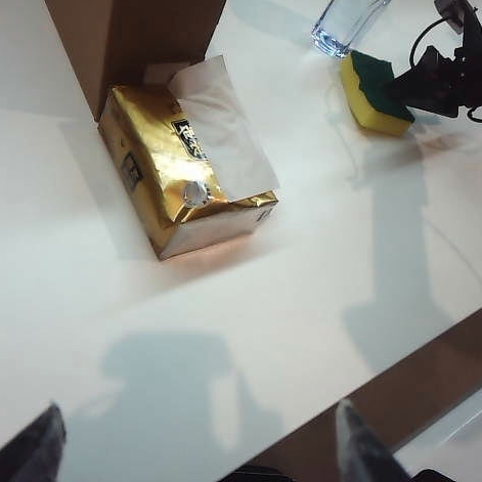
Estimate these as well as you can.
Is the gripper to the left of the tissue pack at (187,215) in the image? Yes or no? no
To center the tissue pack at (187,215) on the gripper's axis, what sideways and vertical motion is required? left 3.6 centimetres / down 7.3 centimetres
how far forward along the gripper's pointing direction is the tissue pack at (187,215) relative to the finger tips 24.4 centimetres
